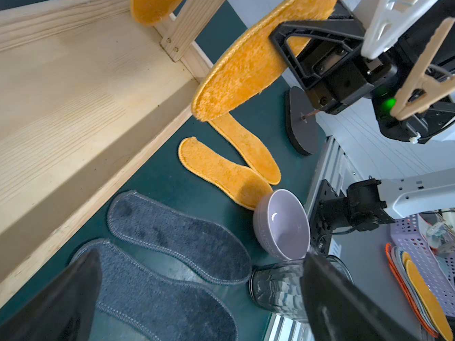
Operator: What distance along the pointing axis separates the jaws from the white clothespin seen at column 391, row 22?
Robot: 130 mm
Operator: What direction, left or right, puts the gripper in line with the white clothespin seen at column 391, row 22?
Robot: right
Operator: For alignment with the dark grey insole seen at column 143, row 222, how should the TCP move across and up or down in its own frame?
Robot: 82 mm left, then 153 mm down
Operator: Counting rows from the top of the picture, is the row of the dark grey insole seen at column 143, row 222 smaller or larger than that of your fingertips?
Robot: smaller
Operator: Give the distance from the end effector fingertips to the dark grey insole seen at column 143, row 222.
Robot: 244 mm
